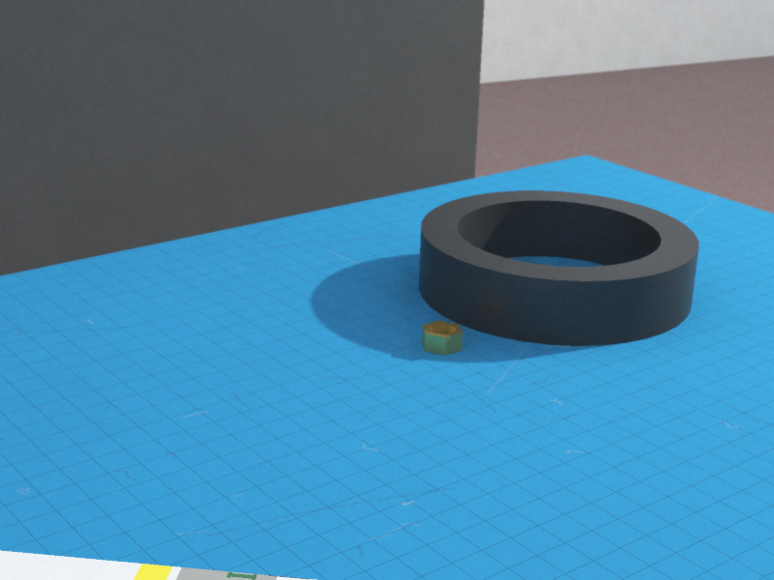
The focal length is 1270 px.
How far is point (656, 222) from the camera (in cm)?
48.8
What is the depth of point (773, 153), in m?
3.519
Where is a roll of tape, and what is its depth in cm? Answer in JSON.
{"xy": [557, 291], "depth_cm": 42.9}
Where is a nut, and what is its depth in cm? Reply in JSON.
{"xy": [441, 337], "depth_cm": 42.4}
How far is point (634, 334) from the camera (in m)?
0.441
